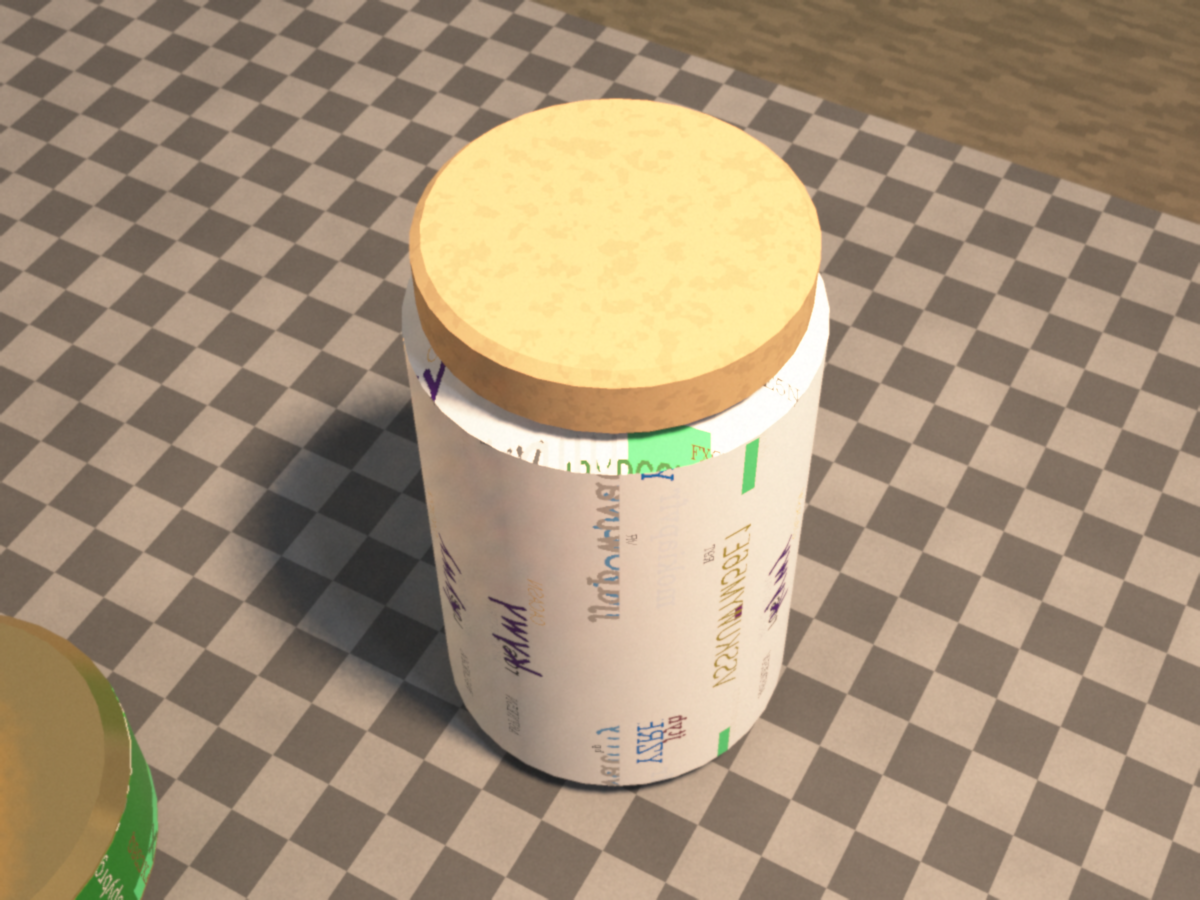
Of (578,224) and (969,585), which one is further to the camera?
(969,585)

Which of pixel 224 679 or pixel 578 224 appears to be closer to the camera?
pixel 578 224

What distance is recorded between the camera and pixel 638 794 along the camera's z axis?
0.365 meters

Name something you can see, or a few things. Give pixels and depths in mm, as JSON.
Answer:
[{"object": "jar", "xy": [615, 428], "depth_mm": 272}]

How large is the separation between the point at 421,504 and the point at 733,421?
151 mm

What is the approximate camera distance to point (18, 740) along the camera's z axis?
334 millimetres

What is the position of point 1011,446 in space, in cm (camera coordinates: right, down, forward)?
(10.3, -0.1, 42.4)

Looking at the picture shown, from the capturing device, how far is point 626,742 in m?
0.345

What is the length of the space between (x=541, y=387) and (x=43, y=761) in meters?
0.138

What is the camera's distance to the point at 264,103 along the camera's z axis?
511 millimetres

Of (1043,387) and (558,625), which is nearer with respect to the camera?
(558,625)

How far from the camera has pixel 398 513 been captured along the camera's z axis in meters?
0.413

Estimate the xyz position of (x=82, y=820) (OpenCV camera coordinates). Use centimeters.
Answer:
(-9.9, 7.1, 32.3)

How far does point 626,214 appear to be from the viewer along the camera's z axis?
0.286 metres

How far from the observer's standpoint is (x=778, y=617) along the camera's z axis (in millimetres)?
344

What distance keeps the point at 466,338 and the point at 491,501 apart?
3.5 cm

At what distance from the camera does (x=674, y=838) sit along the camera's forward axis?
0.358m

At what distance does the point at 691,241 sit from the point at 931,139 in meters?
0.238
